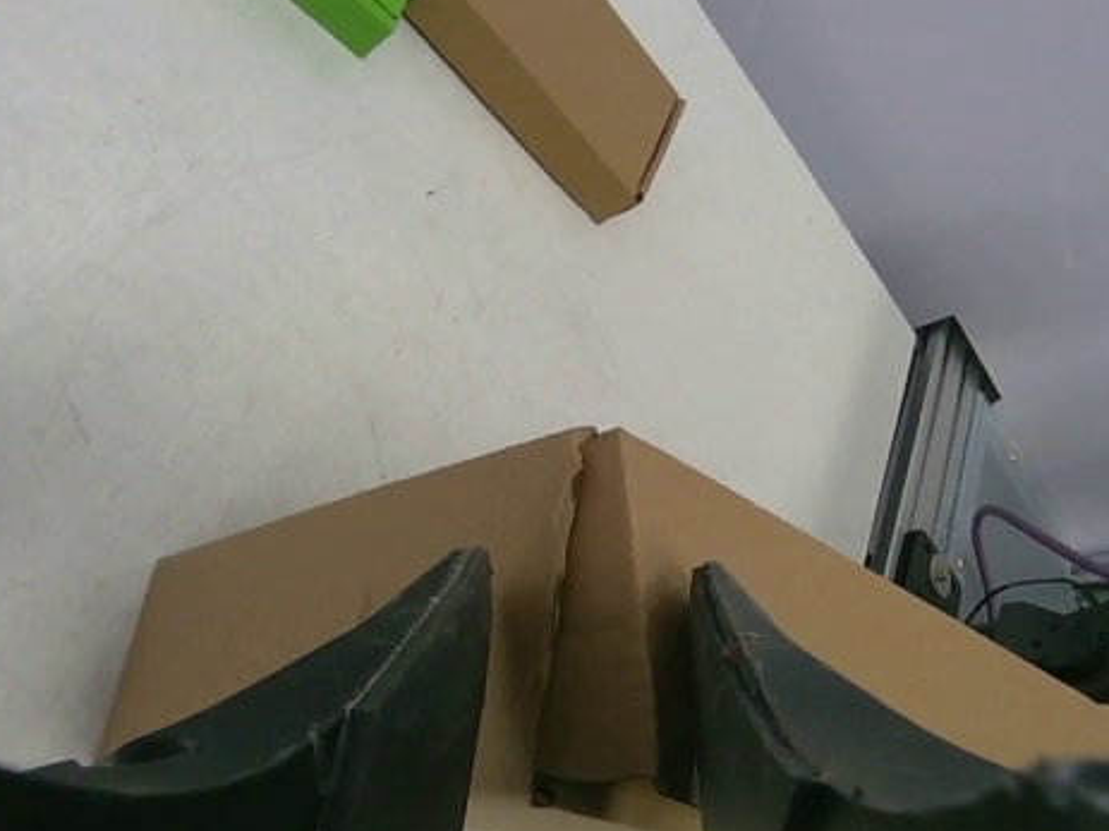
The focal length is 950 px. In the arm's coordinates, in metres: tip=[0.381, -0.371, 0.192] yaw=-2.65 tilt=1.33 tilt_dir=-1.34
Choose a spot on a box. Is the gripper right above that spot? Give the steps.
Box: pixel (506, 5)
Where the gripper would land: (583, 579)
Offset right in the image ≈ 0.084 m (as if seen from straight overhead; perspective puts the point's pixel left of the landing spot)
Offset up in the image ≈ 0.282 m
Image right, in the arm's axes = (cos(yaw), sin(yaw)) = (cos(-2.65), sin(-2.65)) = (-0.882, -0.472)
Image up, in the arm's axes = (-sin(yaw), cos(yaw)) = (0.472, -0.882)
Move = offset right · image right + offset up · image up = 0.084 · (-0.882, -0.472) + 0.282 · (0.472, -0.882) = (0.059, -0.288) m
Goal = tip + move = (0.381, -0.371) + (0.059, -0.288) = (0.440, -0.659) m
Length of the move = √(0.059² + (-0.288)²) = 0.294 m
Lined up (within 0.02 m)? 0.294 ≥ 0.02, so no
